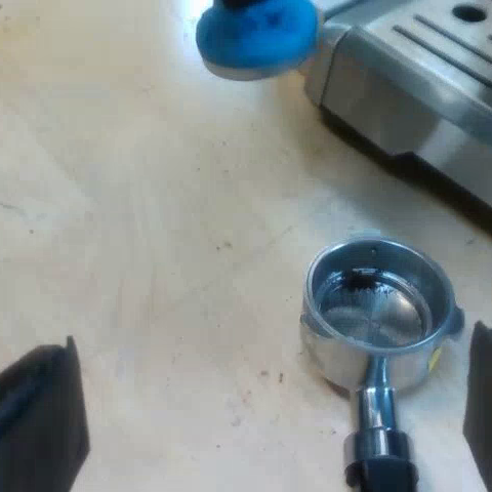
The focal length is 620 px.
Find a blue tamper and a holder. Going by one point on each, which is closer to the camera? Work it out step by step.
Blue tamper: pixel (255, 35), depth ~ 24.1 cm
Holder: pixel (378, 314), depth ~ 27.7 cm
Depths: 24.1 < 27.7
Answer: blue tamper
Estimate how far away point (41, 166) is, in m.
0.352
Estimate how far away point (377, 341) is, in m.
0.271
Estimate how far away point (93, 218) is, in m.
0.327
